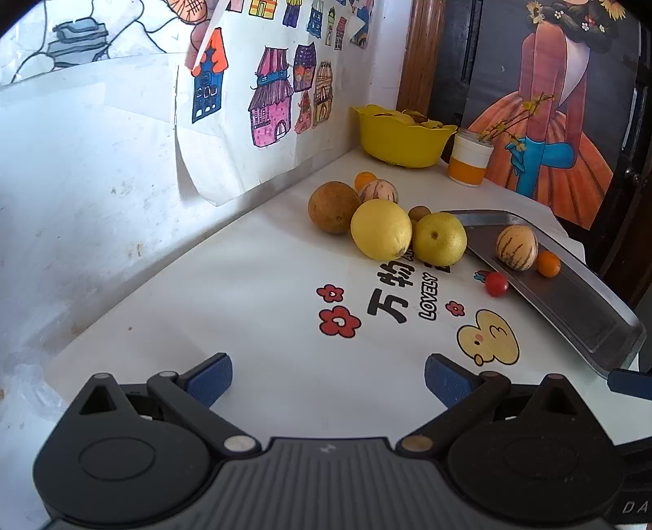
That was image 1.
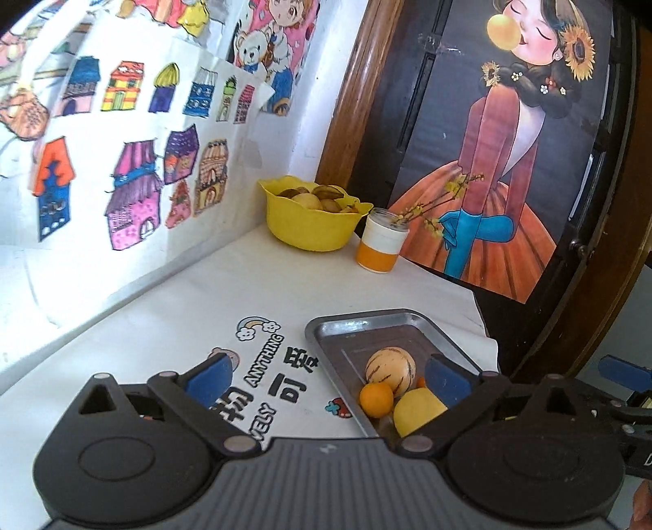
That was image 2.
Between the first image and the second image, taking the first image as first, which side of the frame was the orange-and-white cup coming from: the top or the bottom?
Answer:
the top
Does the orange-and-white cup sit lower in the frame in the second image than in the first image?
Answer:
yes
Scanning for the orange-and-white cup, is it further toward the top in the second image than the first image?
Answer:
no
